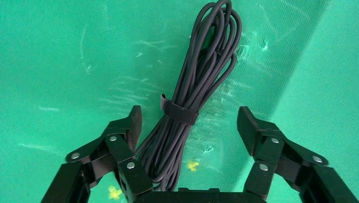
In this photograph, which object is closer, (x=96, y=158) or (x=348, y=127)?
(x=96, y=158)

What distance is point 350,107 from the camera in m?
0.17

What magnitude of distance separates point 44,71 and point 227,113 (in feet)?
0.56

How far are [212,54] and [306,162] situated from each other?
0.09 meters

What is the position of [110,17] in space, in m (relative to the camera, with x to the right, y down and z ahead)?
(-0.059, -0.074, 0.156)

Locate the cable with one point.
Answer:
(199, 80)

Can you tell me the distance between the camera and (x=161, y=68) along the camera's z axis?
0.16 m

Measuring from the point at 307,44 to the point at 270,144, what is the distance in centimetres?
10.6

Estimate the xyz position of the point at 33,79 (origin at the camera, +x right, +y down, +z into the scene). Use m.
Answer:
(-0.135, -0.022, 0.167)

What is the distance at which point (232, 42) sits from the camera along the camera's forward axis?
0.466 ft

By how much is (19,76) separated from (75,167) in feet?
0.44

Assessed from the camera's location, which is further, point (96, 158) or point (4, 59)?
point (4, 59)

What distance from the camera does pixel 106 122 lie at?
17.4cm

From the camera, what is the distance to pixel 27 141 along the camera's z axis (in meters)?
0.18

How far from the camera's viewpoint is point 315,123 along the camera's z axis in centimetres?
17.0

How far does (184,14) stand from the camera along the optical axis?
0.15 meters

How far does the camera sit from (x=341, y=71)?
0.527 feet
